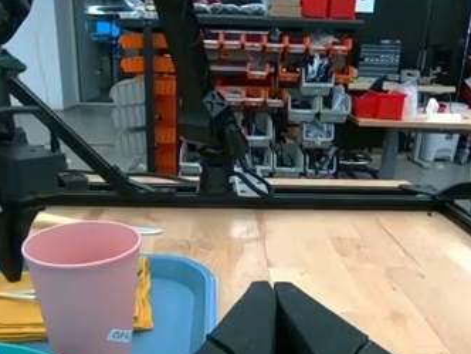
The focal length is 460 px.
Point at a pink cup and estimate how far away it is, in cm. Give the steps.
Location: (95, 276)
Endpoints: (40, 303), (135, 303)
Size in the image = 135 - 40 = 95 px
True size ≈ 6.3 cm
Depth = focal length × true size / size in the image = 460 × 6.3 / 95 = 30.5 cm
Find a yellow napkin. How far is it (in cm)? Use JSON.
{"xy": [3, 319], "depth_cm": 38.5}
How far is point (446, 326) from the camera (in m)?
0.41
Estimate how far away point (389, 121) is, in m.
2.02
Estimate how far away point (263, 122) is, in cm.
213.0
